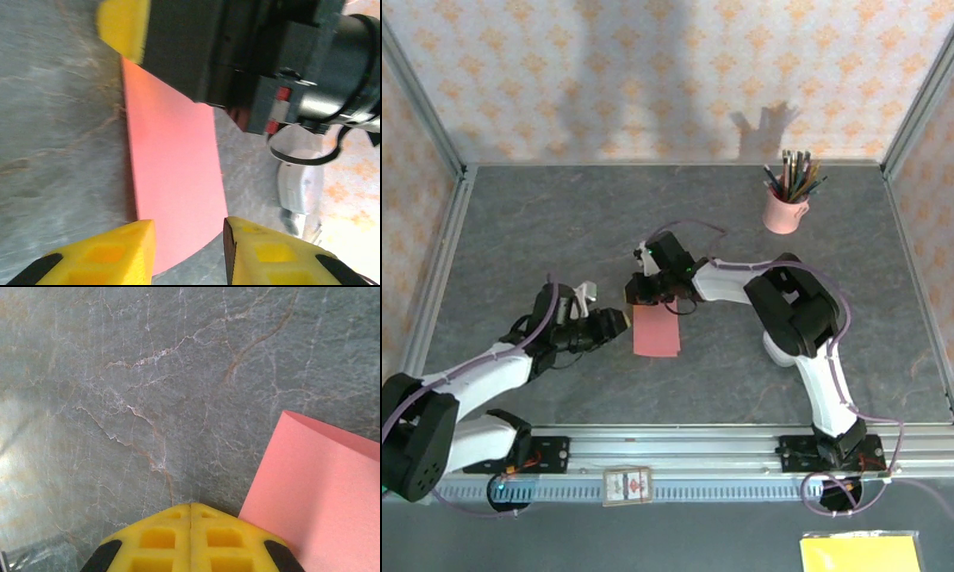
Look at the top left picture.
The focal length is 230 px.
Question: What's the distance to point column 291, row 103 from the camera position, in centimetres? Leave out the unit.
Answer: 9.6

Question: quick q: the paper at pixel column 175, row 172 farther from cam than point column 35, row 139?
Answer: Yes

Question: Give me the depth of point column 350, row 139. [centimetres] Leave out the unit.
Answer: 65.4

Question: Range to point column 149, row 130, in centimetres? Leave out the unit.
Answer: 15.8

